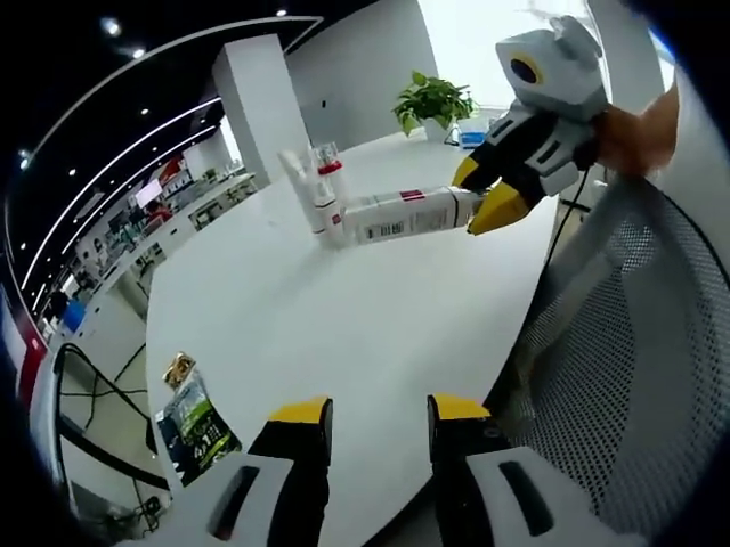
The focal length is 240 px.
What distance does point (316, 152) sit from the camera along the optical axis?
33.3 cm

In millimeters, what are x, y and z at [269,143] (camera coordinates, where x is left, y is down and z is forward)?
(1192, -1625, 2157)

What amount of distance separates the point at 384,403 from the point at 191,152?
6.21 metres

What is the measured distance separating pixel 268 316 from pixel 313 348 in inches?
3.86

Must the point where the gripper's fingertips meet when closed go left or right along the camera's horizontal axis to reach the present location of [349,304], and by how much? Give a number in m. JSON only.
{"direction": "left", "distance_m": 0.028}

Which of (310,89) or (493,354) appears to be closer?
(493,354)

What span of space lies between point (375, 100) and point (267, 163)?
1468 mm

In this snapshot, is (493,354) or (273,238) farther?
(273,238)

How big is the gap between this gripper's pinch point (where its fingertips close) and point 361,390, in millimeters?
85

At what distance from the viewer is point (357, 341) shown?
0.24 m

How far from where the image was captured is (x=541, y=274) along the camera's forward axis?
0.25m

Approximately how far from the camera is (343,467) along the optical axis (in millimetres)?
148

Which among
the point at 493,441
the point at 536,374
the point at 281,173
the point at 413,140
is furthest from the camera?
the point at 281,173

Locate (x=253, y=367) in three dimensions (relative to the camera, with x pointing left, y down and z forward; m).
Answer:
(0.140, 0.092, 0.241)

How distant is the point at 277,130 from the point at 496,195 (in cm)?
290.4

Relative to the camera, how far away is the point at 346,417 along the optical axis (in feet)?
0.60

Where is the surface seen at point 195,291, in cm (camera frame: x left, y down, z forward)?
(39.5, 0.8, 42.0)

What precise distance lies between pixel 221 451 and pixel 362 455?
14.7 centimetres

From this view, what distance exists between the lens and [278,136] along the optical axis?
2192 millimetres

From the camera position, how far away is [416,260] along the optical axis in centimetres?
31.6

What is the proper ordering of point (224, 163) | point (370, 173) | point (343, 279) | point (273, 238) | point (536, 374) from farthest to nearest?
1. point (224, 163)
2. point (370, 173)
3. point (273, 238)
4. point (343, 279)
5. point (536, 374)

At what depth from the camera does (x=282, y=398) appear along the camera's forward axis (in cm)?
20.5

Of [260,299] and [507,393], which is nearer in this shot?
[507,393]

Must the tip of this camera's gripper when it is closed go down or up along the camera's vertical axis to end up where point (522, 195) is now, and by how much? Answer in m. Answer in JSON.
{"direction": "up", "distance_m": 0.112}

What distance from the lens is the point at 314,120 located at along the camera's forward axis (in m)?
2.83

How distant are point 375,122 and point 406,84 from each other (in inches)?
25.96

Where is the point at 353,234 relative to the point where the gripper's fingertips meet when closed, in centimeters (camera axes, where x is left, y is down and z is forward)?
(1.3, -8.6, 3.2)
